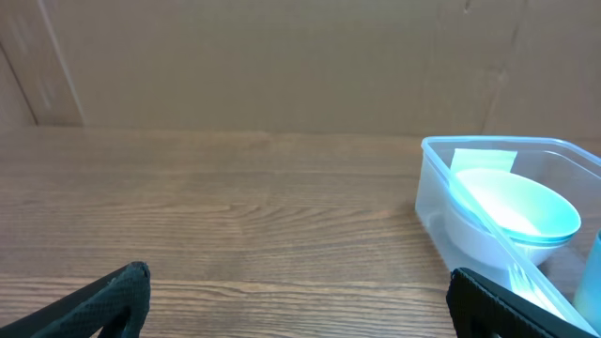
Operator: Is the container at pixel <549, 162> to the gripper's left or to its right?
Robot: right
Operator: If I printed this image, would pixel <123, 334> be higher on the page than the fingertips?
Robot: Nope.
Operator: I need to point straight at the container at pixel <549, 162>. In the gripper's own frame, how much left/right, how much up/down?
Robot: 12.1 in right / 3.4 in down.
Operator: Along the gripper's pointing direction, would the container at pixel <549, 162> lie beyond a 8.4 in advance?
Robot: Yep.
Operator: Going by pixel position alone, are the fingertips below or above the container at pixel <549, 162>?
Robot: Below.
